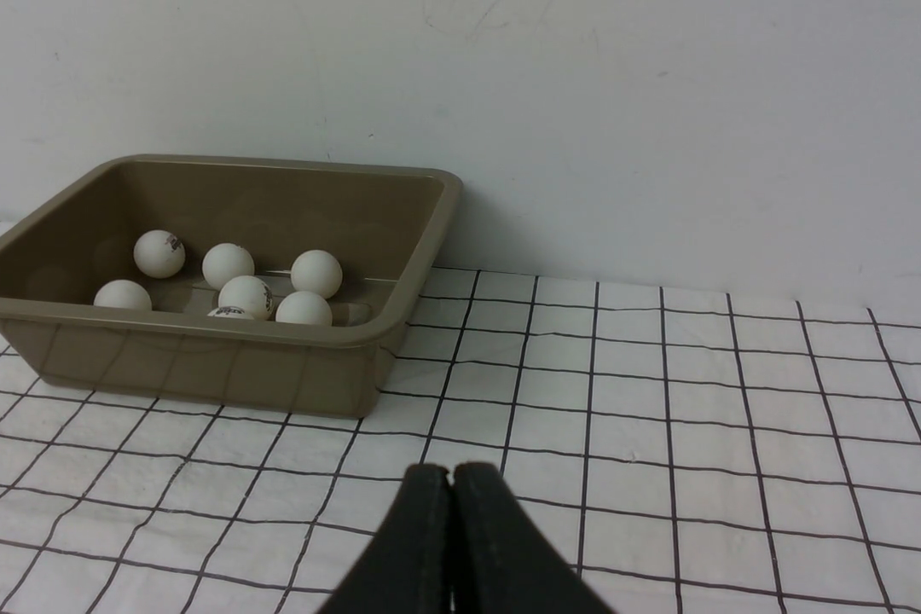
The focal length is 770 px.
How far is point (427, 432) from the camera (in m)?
0.488
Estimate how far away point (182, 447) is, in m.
0.488
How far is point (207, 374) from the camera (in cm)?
48.8
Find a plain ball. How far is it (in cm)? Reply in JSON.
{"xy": [157, 252], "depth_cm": 62.6}
